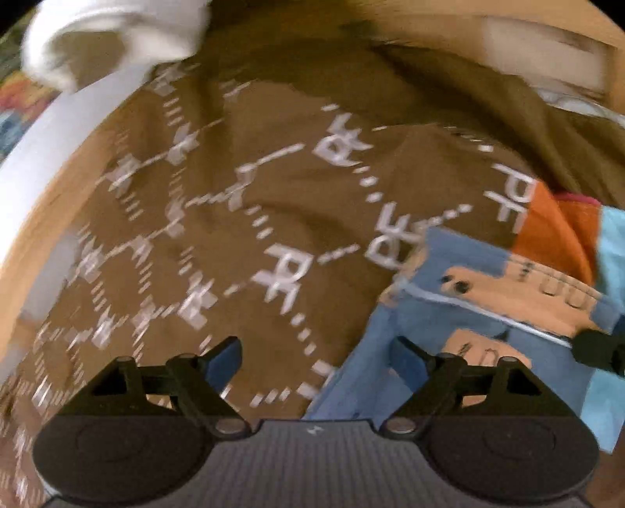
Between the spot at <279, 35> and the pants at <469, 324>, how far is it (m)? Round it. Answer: roughly 0.27 m
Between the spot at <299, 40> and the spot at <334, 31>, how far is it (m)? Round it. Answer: roughly 0.03 m
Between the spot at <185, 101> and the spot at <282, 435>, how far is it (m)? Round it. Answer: roughly 0.26 m
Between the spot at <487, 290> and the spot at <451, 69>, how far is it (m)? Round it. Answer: roughly 0.16 m
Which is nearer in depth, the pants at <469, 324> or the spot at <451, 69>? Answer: the pants at <469, 324>
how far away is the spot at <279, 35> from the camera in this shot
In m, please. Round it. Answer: roughly 0.19 m
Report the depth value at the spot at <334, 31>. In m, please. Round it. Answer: roughly 0.19 m
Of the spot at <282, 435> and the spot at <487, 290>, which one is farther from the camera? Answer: the spot at <487, 290>
